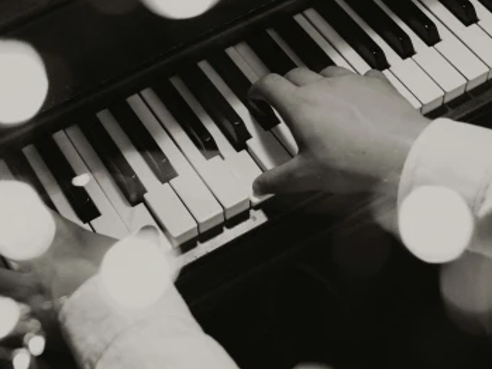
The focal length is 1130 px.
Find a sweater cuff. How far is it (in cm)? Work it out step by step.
Pixel: (110, 320)
Edges: (64, 330), (185, 302)
Span in pixels = √((185 − 64)² + (330 − 302)²) = 124 px
Physical span ≈ 9.1 cm
Distance = focal length × physical span ÷ span in pixels = 1130 × 9.1 ÷ 124 = 82.9 cm
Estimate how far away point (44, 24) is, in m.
0.933
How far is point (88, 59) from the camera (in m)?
0.969
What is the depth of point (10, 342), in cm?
89.6
